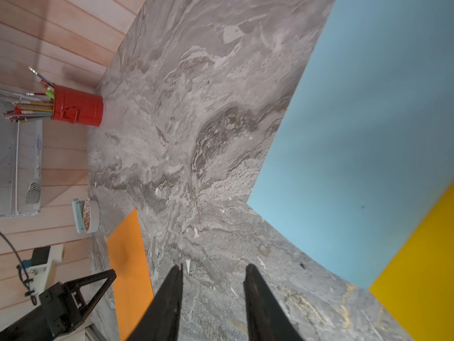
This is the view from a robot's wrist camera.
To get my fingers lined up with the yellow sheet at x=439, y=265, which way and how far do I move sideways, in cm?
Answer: right by 13.6
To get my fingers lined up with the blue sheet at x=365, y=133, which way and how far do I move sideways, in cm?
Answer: right by 11.2
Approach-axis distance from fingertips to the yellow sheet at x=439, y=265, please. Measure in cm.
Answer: 1.8
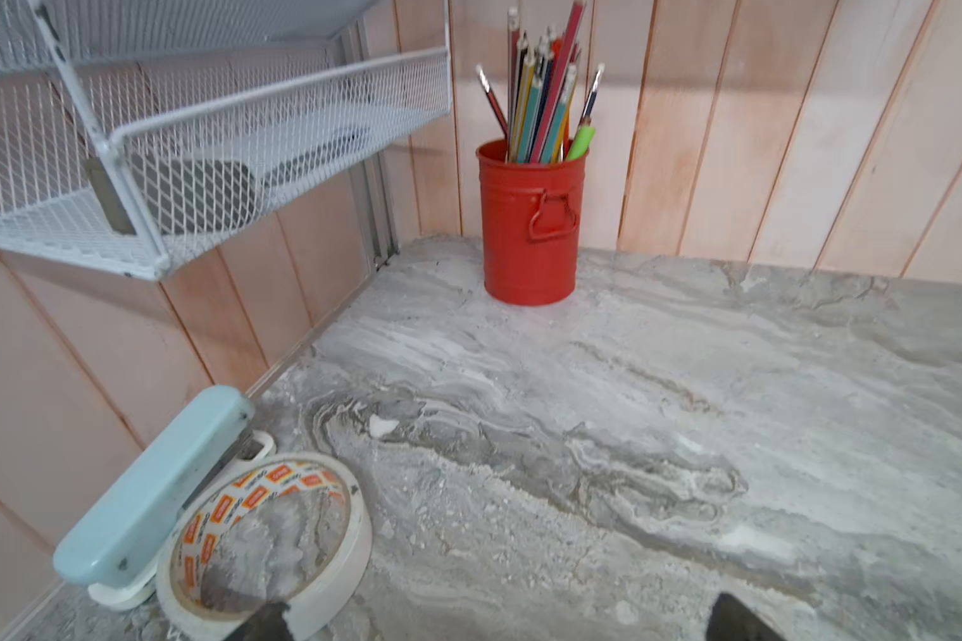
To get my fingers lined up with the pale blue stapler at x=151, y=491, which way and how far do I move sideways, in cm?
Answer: left by 16.7
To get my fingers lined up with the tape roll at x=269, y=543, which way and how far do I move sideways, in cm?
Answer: left by 11.9
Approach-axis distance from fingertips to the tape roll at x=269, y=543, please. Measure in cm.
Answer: 9.6
